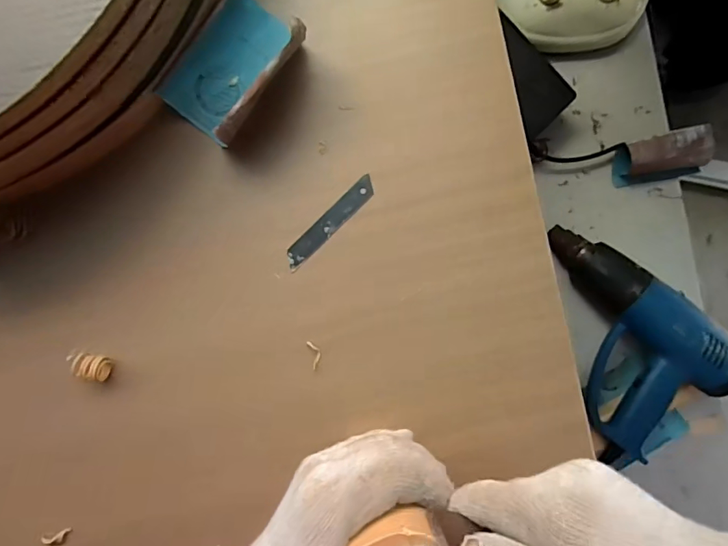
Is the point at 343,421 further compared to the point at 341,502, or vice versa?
the point at 343,421

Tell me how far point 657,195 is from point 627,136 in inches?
3.45

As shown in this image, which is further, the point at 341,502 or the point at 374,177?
the point at 374,177

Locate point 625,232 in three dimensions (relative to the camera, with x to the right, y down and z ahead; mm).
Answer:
(347, -54, 624)

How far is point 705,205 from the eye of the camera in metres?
1.23

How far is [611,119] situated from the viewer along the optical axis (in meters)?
0.61

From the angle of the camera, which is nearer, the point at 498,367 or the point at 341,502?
the point at 341,502

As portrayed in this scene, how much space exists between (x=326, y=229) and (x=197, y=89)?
156mm

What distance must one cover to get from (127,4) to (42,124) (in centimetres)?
9.8

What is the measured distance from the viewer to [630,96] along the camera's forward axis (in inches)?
24.45

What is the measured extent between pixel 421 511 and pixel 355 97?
1.061 feet

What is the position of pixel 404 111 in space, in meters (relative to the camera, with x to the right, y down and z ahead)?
(0.035, -0.139, 0.407)

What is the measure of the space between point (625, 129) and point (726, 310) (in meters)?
0.98

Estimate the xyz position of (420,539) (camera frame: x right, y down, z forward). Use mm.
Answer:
(31, 146, 252)

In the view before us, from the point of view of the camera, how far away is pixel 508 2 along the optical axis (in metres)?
0.57

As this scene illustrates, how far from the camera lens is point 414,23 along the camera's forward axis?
41.0 cm

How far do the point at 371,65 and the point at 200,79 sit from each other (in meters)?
0.14

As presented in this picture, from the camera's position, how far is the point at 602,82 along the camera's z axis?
2.020ft

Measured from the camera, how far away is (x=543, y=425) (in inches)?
16.28

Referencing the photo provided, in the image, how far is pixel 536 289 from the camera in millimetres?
415

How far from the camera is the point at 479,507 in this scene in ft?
0.88
